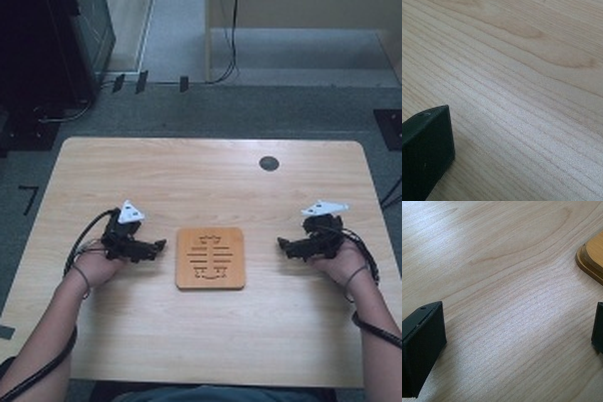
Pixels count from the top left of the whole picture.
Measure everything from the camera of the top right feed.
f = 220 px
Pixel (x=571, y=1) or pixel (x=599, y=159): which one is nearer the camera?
pixel (x=599, y=159)
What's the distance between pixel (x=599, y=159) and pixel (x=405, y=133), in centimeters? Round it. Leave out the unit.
7
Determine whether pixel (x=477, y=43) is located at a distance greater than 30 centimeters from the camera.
Nope.
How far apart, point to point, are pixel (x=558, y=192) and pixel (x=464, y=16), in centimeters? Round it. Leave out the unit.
11
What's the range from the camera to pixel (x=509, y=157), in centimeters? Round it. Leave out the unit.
9
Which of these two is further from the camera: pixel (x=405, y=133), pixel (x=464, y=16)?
pixel (x=464, y=16)
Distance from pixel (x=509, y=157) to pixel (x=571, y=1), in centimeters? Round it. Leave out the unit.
10
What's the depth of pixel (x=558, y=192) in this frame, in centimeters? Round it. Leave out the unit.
9
